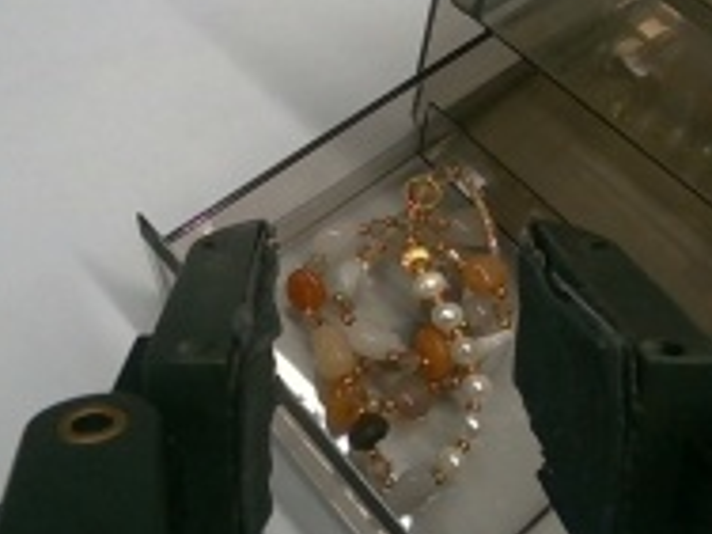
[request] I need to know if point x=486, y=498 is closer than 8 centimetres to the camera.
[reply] no
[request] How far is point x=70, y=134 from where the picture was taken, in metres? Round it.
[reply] roughly 0.19 metres
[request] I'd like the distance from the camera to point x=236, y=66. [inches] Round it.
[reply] roughly 8 inches
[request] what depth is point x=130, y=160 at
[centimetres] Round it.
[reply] roughly 19 centimetres
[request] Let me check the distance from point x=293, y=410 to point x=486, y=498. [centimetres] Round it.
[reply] roughly 5 centimetres
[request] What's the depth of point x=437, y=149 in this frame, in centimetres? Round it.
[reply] roughly 19 centimetres
